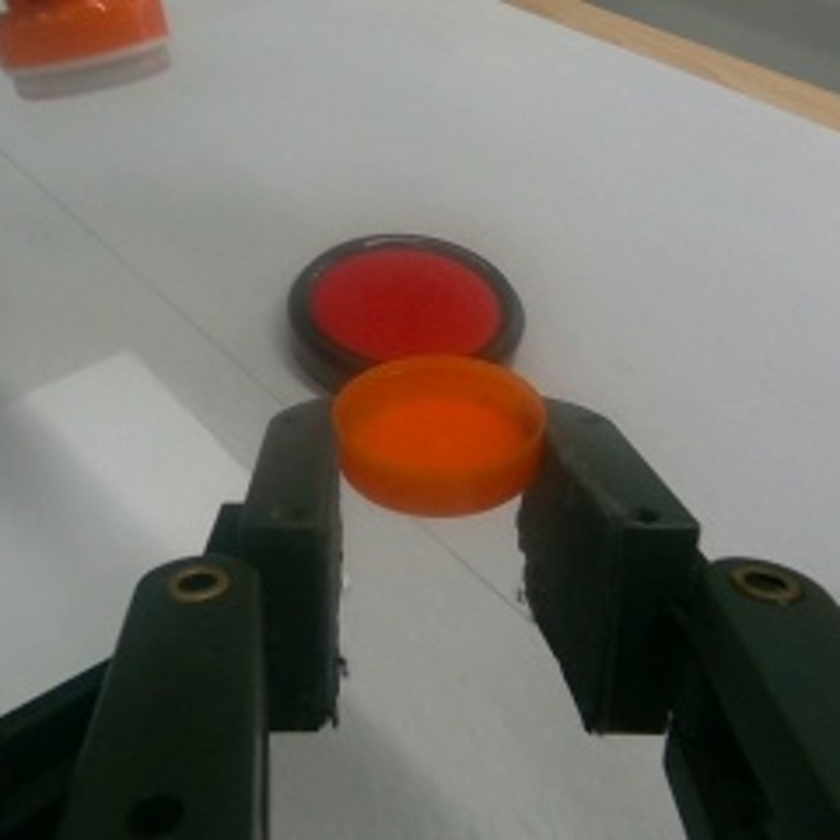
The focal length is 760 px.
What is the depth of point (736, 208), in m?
0.290
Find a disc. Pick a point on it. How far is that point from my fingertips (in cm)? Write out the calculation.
Where the fingertips would meet: pixel (426, 477), depth ≈ 11.2 cm
Disc: pixel (407, 302), depth ≈ 22.1 cm
Ahead = object depth - fingertip depth = 22.1 - 11.2 = 10.9 cm
Right of the fingertips ≈ 0.4 cm
Down from the fingertips ≈ -4.3 cm
Total distance = √(ahead² + right² + down²) = √(10.9² + 0.4² + (-4.3)²) = 11.7 cm
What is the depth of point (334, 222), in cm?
27.0
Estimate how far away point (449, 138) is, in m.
0.317
